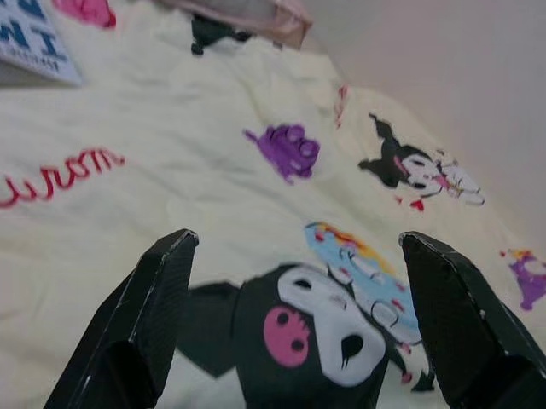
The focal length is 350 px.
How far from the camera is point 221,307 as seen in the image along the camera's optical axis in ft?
0.854

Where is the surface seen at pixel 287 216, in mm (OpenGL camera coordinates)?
(11, -13, -363)

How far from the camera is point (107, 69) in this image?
394 millimetres

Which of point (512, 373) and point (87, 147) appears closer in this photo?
point (512, 373)

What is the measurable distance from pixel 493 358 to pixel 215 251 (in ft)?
0.796

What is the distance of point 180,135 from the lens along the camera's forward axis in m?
0.387

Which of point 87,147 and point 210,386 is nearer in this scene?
point 210,386

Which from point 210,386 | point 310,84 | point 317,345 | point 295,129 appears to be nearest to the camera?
point 210,386

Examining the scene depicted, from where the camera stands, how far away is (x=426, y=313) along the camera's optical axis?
0.304ft

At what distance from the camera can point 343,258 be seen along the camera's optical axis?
1.190 feet

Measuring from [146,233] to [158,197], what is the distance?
0.150 feet

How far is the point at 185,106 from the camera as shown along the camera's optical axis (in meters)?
0.413

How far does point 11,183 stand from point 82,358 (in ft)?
0.818

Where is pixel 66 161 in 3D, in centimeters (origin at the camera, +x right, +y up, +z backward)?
(-17.5, 3.6, -28.8)

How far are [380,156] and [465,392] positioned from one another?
1.796 ft

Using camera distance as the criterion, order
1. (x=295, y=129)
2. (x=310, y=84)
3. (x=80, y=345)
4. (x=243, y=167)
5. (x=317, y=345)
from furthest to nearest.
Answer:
(x=310, y=84)
(x=295, y=129)
(x=243, y=167)
(x=317, y=345)
(x=80, y=345)

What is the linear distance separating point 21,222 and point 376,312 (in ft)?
0.983

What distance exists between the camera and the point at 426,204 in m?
0.531

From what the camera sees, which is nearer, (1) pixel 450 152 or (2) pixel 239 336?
(2) pixel 239 336

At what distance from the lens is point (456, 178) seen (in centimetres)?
62.8

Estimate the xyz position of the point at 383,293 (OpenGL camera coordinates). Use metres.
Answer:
(0.109, -0.091, -0.354)

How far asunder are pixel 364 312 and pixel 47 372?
24.7 cm

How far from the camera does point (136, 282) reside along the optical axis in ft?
0.252
